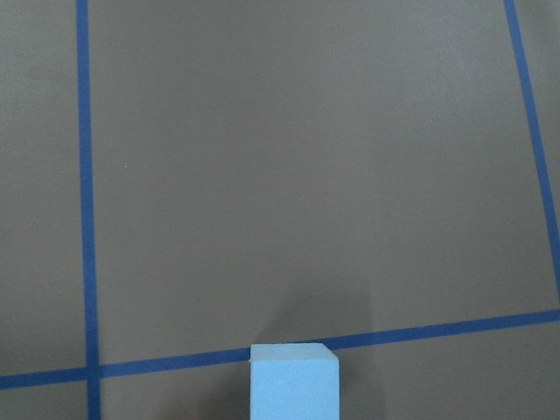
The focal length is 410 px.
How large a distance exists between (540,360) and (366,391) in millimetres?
155

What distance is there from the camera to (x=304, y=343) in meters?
0.33

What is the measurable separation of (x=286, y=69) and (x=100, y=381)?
0.30 metres

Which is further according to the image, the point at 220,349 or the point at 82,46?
the point at 82,46

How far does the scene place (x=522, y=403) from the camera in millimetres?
340

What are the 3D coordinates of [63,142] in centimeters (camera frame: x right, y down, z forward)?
(-18.1, -5.8, 34.0)

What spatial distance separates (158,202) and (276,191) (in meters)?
0.10

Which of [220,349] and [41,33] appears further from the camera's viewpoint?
[41,33]

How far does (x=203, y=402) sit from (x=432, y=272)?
0.22 meters

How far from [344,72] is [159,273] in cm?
23.9

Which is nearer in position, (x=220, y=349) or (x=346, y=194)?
(x=220, y=349)

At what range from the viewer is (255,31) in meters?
0.37

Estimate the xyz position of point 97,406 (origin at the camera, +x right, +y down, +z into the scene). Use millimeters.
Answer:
(-142, 152, 315)

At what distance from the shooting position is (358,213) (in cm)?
35.1

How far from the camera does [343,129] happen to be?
0.36 m

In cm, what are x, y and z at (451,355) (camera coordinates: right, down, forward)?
(14.5, 12.1, 34.1)

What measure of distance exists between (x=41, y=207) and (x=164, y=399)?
0.18 meters

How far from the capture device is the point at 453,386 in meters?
0.34

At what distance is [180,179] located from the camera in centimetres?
34.3

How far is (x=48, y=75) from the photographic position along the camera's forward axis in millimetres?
346

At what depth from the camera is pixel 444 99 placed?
1.216 ft
